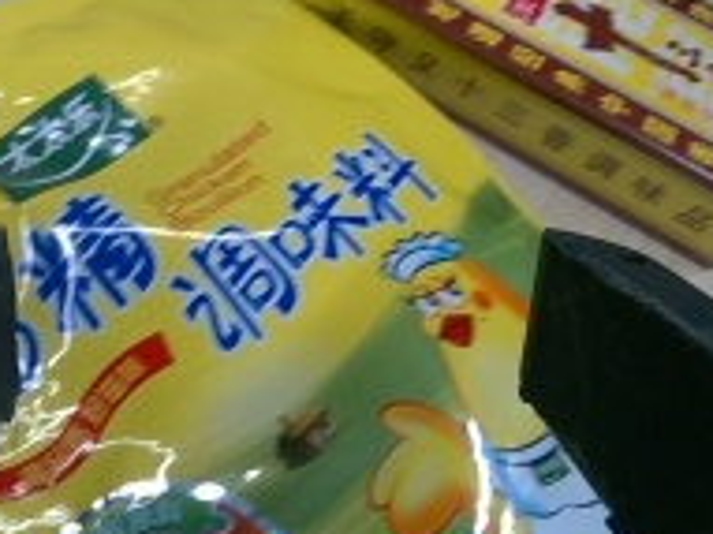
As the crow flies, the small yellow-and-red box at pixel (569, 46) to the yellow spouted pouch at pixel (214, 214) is 0.099 meters.
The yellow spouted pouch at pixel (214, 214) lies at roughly 0.149 meters from the camera.
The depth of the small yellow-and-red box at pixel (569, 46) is 0.199 meters.
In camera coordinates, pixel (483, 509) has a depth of 0.137 meters.
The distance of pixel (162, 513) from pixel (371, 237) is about 0.063 meters.
